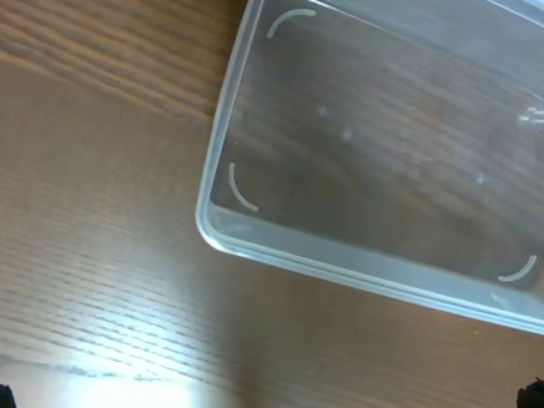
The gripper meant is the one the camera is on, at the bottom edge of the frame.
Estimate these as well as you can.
Is the container at <464, 148> less than 20 cm from the gripper's fingertips?
Answer: No
